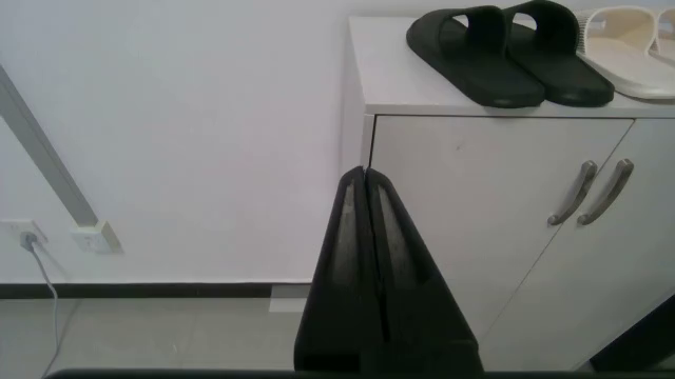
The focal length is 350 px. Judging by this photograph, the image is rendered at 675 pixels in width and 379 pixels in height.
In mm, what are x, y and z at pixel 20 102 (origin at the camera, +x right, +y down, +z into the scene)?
(-509, -145, 560)

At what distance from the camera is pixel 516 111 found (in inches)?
11.73

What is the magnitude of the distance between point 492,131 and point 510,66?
7.0 cm

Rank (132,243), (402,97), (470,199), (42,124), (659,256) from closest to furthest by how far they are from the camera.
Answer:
(402,97)
(470,199)
(659,256)
(42,124)
(132,243)

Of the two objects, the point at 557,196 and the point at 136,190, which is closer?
the point at 557,196

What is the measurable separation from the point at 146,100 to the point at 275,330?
0.612 meters

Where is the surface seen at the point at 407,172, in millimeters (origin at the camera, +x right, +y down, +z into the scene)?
(71, -20, 336)

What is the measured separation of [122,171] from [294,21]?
1.408ft

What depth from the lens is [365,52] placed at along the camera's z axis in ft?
1.228

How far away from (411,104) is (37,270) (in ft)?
3.254

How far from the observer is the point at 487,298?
1.665ft

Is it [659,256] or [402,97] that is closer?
[402,97]

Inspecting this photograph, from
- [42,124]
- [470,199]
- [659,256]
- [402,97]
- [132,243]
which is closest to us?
[402,97]

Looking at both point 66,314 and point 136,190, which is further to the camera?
point 66,314

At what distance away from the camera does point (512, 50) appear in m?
0.354

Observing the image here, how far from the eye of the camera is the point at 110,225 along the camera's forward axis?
74.5cm

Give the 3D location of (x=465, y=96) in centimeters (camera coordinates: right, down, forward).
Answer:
(11.6, -8.5, 30.4)

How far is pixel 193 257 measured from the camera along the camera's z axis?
0.823m

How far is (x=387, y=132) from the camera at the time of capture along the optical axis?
30.4 centimetres

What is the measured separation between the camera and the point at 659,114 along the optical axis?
31.5 centimetres

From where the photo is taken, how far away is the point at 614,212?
1.306 feet

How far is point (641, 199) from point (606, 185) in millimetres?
71

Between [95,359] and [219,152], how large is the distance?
61.4 centimetres
